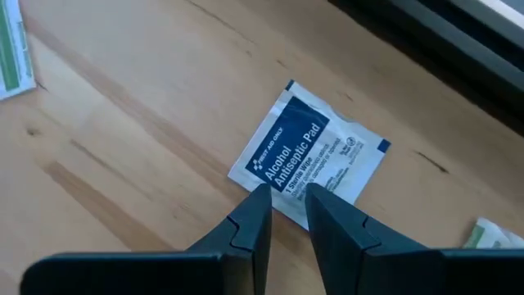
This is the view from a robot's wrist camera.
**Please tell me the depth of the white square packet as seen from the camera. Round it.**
~11 cm

